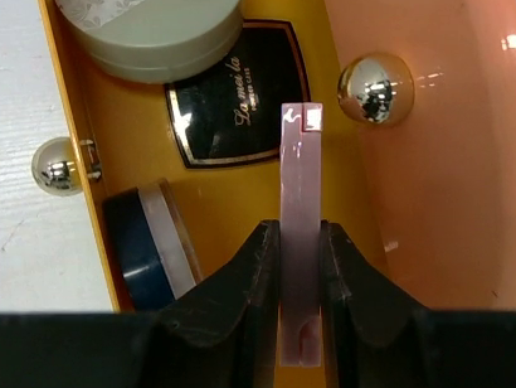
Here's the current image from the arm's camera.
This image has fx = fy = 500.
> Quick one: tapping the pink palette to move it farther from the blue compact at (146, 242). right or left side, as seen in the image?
Left.
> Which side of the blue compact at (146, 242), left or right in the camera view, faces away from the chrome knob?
Left.
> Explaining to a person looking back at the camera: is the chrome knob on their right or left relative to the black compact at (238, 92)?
Left.
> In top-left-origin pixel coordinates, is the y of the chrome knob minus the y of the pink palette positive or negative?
Negative.
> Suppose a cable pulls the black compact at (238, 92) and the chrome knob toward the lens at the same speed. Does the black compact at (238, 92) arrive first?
No.
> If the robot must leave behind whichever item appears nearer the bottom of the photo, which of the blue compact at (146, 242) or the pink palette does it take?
The pink palette.
